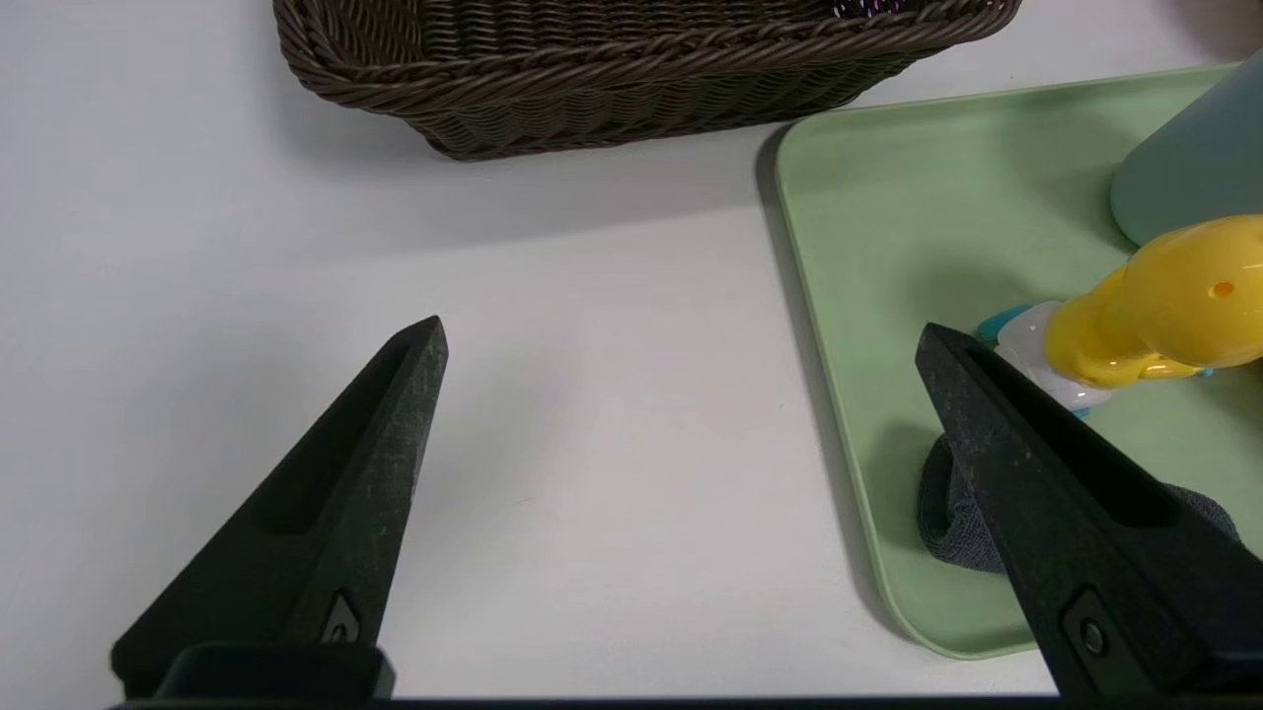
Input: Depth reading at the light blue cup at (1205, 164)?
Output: Roughly 0.273 metres
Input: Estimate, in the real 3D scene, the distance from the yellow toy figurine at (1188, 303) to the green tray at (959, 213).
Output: Roughly 0.135 metres
